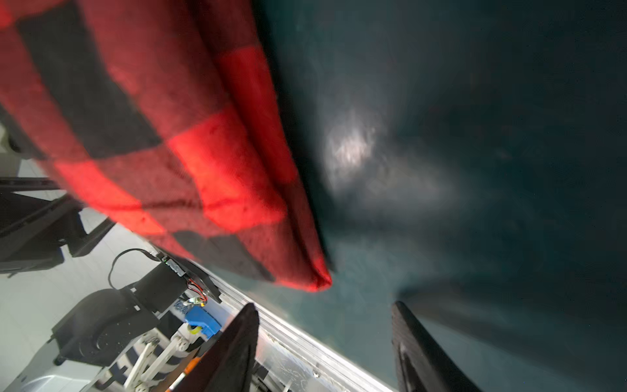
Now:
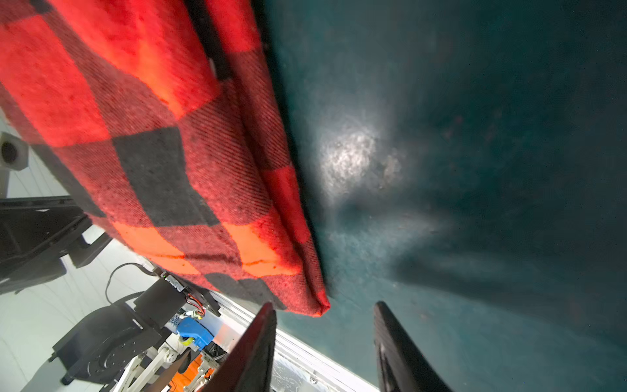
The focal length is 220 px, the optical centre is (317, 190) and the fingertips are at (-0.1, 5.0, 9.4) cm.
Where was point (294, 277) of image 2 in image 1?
[276, 226]
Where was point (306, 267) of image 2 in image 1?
[293, 216]
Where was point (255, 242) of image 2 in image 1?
[209, 165]
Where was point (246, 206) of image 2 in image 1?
[184, 93]
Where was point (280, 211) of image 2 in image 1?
[245, 120]
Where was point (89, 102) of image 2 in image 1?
out of view
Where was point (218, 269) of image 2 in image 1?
[181, 221]
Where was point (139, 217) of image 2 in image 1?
[72, 146]
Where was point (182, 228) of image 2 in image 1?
[124, 158]
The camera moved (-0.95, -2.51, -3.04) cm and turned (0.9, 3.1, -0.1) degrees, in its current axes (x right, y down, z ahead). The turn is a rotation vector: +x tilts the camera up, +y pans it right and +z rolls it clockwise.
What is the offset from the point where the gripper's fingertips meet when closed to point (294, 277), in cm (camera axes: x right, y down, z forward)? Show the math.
Match in image 1: (276, 226)
Lens distortion: small, but non-square pixels can throw off triangulation
Depth by eye ≈ 10.6 cm
Right of the camera ≈ -1.1 cm
Down from the camera ≈ 3.9 cm
From the fingertips = (right, down, depth) - fingertips = (-1.1, 3.9, 10.6) - (-0.1, 5.0, 9.4) = (-1.0, -1.1, 1.2) cm
If I closed now, would that point be between the fingertips? no
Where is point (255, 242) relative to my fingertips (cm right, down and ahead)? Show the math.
Match in image 1: (209, 165)
Lens distortion: small
With the camera's turn undone = (209, 165) rotated by (-0.9, -3.1, 0.1) degrees = (194, 168)
Shift in y = 168 - 242 = -74 px
Pixels from centre = 168 - 190 = -22 px
Depth = (focal length · move down - pixels from centre · move ahead) / shift = (220 · (-2.51) - (-22) · (-3.04)) / (-74) = (-552.2 - 66.88) / (-74) = -619.08 / (-74) = 8.4 cm
Right of the camera = (x - centre x) · depth / focal length = (255 - 317) · 8.4 / 220 = -2.4 cm
Down from the camera = (y - centre y) · depth / focal length = (242 - 190) · 8.4 / 220 = 2.0 cm
From the fingertips = (right, down, depth) - fingertips = (-2.4, 2.0, 8.4) - (-0.1, 5.0, 9.4) = (-2.3, -3.0, -1.0) cm
If I closed now, would that point be between the fingertips? no
